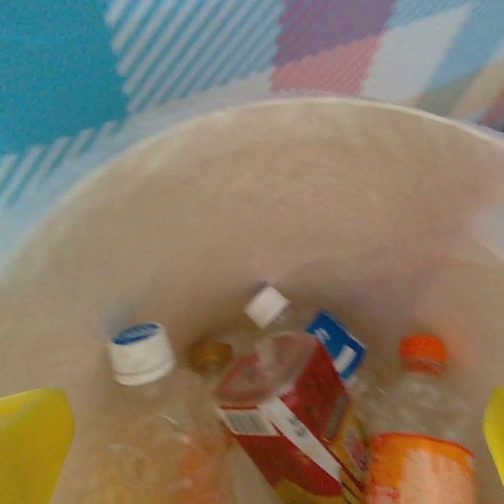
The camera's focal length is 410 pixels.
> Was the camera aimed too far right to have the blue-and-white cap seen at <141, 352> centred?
yes
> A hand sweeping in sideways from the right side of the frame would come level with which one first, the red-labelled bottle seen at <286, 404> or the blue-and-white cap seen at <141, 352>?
the red-labelled bottle
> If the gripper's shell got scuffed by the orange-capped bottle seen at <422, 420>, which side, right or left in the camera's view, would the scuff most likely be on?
right
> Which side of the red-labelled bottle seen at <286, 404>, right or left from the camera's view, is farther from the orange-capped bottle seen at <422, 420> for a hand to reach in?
left
